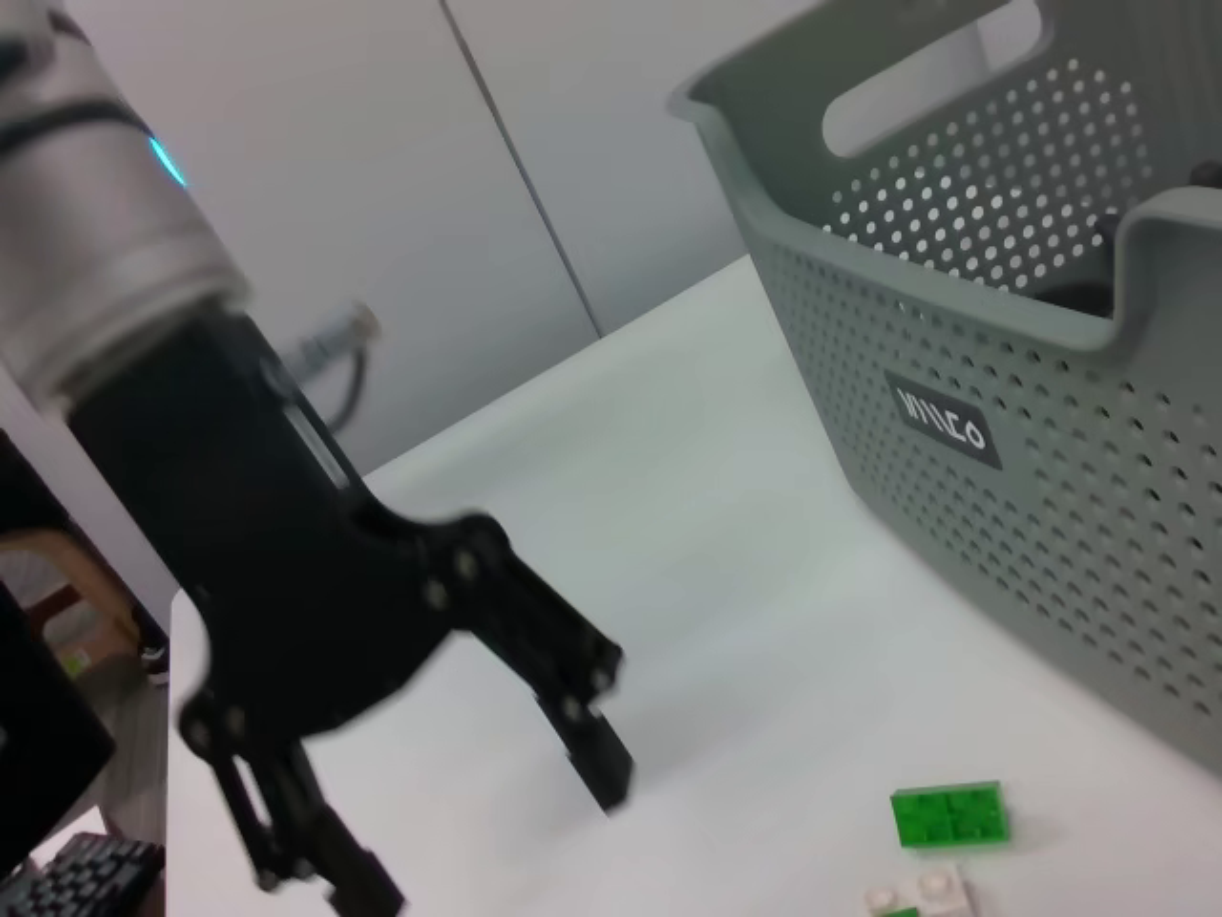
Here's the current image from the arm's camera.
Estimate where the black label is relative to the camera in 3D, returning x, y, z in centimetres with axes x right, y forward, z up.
[10.0, 35.1, 1.4]
